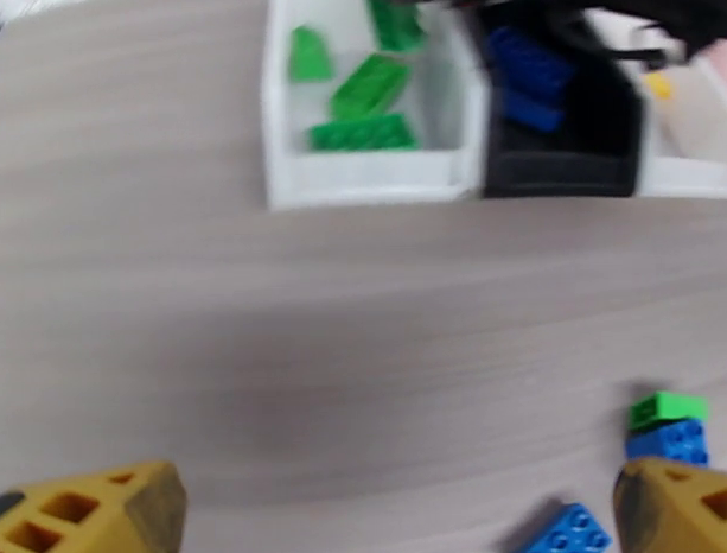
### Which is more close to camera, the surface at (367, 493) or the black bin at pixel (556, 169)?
The surface at (367, 493)

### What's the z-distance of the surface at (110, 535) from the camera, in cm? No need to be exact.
Approximately 7 centimetres

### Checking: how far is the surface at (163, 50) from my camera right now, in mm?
Approximately 367 millimetres

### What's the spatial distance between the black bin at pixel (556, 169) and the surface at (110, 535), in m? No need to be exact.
Approximately 0.29 metres

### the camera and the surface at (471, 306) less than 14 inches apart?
Yep

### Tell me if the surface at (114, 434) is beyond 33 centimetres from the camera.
Nope

